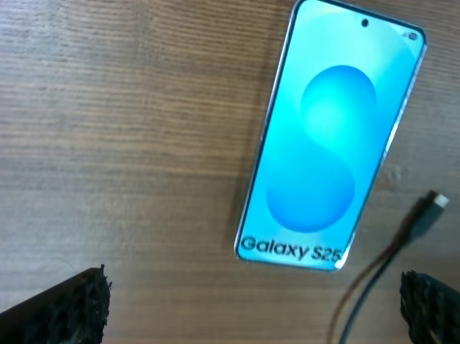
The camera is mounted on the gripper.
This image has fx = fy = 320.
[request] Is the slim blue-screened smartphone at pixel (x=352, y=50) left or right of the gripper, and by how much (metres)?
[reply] 0.046 m to the right
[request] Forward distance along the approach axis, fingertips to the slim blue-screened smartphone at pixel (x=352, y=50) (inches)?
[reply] about 3.7 in
